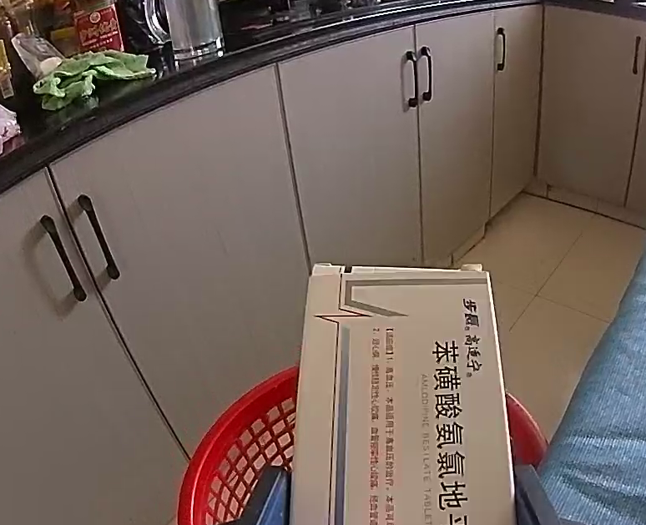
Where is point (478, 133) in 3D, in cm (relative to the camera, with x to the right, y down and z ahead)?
(42.4, -37.2, 137.1)

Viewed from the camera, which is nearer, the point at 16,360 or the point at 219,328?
the point at 16,360

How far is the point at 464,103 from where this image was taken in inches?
49.47

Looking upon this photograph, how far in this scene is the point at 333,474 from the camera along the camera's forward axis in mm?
108

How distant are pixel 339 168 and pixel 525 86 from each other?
2.935ft

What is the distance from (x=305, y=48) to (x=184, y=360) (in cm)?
55.4

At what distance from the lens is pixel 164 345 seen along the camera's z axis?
0.783 m

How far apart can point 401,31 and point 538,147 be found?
968 mm

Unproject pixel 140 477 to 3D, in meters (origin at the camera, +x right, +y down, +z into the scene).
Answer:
(-0.330, 0.357, 0.799)

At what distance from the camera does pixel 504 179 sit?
1.594 m

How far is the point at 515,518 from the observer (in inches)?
3.69

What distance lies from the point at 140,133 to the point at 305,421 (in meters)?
0.621

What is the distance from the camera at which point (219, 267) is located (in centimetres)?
82.9

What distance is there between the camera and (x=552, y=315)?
1275 mm

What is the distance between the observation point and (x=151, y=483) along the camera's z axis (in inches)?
32.46

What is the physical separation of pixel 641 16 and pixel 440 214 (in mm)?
931

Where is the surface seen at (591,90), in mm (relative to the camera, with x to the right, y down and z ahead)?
(856, -607, 1474)

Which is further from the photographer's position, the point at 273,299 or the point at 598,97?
the point at 598,97

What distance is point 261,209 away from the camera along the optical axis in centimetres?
86.6

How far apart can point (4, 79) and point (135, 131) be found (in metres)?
0.291

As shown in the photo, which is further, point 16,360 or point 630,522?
point 16,360

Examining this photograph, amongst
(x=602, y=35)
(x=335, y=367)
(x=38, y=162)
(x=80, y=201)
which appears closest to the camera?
(x=335, y=367)

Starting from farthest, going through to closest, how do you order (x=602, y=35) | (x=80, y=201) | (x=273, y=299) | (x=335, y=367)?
(x=602, y=35) → (x=273, y=299) → (x=80, y=201) → (x=335, y=367)
